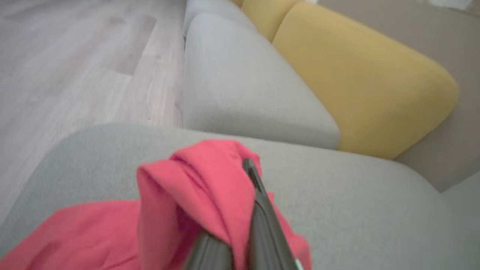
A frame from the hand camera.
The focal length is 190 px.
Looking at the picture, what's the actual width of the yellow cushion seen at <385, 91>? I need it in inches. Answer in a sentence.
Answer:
The physical width of the yellow cushion seen at <385, 91> comes out to 16.1 inches.
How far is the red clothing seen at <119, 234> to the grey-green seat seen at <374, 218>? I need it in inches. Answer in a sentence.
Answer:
As the crow flies, the red clothing seen at <119, 234> to the grey-green seat seen at <374, 218> is 18.4 inches.
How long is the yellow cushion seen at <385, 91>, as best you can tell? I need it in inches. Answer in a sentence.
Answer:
The physical length of the yellow cushion seen at <385, 91> comes to roughly 37.7 inches.
